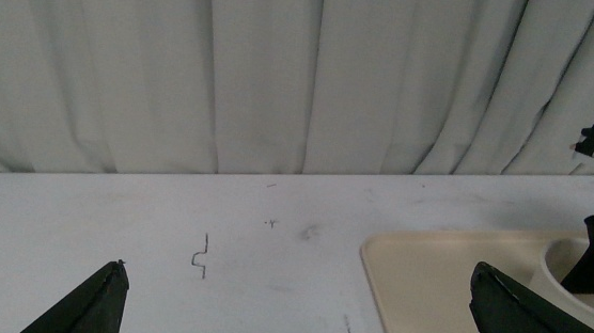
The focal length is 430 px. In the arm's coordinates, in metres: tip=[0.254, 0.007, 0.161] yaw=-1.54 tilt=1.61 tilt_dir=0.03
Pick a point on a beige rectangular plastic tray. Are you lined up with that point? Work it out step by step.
Beige rectangular plastic tray: at (419, 271)
Going straight down, the gripper lands: below the picture
Gap right in the picture ≈ 0.174 m
Gap up in the picture ≈ 0.263 m
Picture right, in the arm's axes = (cos(yaw), sin(yaw)) = (cos(-1.54), sin(-1.54)) = (0.031, -1.000)
Picture up, in the arm's axes = (-sin(yaw), cos(yaw)) = (1.000, 0.031)
Move = gap right × picture right + gap up × picture up = 0.174 × (0.031, -1.000) + 0.263 × (1.000, 0.031) = (0.268, -0.166) m
Target = tip + move = (0.254, 0.007) + (0.268, -0.166) = (0.522, -0.159) m
Length of the move = √(0.268² + (-0.166)²) = 0.315 m
Lined up (within 0.02 m)? 0.315 ≥ 0.02, so no
